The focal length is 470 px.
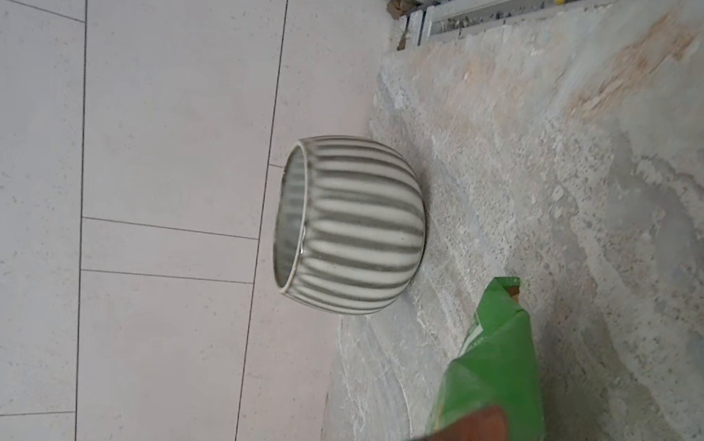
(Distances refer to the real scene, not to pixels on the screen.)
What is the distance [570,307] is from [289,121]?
0.30m

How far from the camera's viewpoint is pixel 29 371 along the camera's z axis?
0.40 m

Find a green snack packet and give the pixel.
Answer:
(498, 382)

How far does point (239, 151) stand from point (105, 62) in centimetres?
9.5

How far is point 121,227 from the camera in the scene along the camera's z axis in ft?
1.32

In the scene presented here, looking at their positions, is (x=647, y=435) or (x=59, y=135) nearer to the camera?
(x=647, y=435)

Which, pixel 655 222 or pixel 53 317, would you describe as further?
pixel 53 317

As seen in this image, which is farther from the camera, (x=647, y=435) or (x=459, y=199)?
(x=459, y=199)

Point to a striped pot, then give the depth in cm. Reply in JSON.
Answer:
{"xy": [347, 221], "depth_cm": 26.0}

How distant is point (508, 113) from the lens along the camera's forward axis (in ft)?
0.76

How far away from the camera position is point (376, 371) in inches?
13.44

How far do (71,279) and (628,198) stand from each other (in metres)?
0.39

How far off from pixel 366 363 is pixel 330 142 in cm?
16.5

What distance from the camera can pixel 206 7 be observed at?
0.40 m

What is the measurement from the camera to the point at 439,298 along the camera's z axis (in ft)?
0.88

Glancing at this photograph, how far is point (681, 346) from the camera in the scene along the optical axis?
0.12m

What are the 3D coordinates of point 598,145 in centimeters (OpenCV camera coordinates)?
(9.5, -2.7, 17.2)

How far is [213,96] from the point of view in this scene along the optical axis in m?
0.41

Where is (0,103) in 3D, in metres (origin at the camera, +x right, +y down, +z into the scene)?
(-0.216, -0.065, 0.374)
